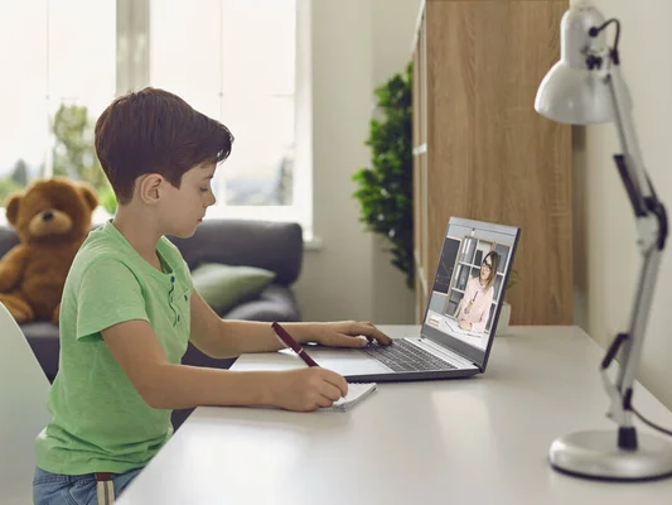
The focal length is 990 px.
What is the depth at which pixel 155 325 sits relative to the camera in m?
1.55

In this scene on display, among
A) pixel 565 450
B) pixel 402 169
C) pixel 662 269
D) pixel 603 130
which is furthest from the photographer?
pixel 402 169

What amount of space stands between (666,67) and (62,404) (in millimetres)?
1083

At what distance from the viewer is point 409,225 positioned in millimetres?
3746

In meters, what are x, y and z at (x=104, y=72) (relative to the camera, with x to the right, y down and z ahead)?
(-1.04, -0.81, 4.43)

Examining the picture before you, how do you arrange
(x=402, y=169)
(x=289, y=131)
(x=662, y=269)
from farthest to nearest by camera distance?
(x=289, y=131)
(x=402, y=169)
(x=662, y=269)

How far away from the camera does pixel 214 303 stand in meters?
3.45

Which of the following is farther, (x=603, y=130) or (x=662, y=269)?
(x=603, y=130)

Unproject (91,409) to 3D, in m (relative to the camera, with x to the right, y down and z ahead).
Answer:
(-0.38, 0.24, 1.53)

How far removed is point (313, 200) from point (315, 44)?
2.19 ft

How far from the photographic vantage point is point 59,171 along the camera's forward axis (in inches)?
175

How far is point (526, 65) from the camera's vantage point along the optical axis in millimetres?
2379

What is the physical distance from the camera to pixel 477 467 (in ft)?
3.53

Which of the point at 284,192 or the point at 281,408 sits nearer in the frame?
the point at 281,408

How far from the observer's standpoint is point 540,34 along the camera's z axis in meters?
2.37

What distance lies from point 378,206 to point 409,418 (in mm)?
2492

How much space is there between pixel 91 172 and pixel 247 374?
328 cm

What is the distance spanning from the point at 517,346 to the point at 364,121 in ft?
8.25

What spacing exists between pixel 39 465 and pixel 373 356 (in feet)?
1.88

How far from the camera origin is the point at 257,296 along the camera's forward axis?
11.8ft

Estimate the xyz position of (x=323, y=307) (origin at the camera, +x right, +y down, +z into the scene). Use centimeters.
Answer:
(-6, 24, 434)

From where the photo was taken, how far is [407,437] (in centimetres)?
121
